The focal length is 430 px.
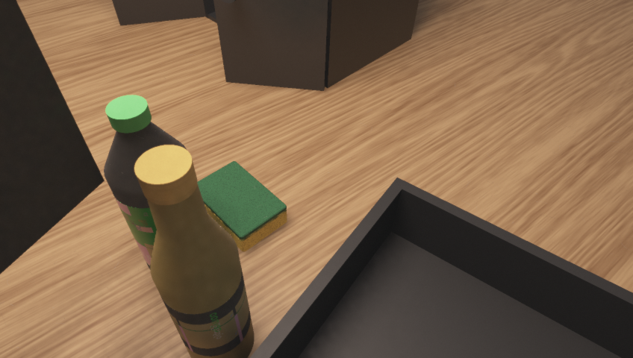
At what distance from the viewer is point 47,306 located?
0.42 m

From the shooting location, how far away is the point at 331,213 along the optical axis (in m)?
0.51

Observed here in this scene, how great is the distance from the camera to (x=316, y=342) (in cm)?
40.0

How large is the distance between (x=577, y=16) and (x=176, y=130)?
80.4 centimetres

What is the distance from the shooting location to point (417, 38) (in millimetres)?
792

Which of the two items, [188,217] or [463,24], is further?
[463,24]

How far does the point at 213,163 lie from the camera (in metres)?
0.56

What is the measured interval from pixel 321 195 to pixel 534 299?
251mm

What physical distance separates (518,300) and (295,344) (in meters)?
0.23

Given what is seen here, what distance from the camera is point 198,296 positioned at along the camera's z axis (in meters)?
0.28

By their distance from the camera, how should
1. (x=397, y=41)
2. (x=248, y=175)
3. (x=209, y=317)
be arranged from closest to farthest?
(x=209, y=317), (x=248, y=175), (x=397, y=41)

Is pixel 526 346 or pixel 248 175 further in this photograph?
pixel 248 175

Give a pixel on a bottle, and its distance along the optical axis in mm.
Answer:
(194, 259), 269 mm

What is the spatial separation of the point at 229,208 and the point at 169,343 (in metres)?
0.15

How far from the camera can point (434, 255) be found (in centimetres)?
46.8

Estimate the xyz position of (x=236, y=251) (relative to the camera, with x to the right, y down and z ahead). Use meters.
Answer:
(-0.056, 0.051, 0.303)

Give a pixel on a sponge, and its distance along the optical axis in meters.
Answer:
(242,205), 0.475 meters

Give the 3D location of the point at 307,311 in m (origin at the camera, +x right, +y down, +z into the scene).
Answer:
(-0.007, 0.106, 0.347)

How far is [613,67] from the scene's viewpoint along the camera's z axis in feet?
2.43
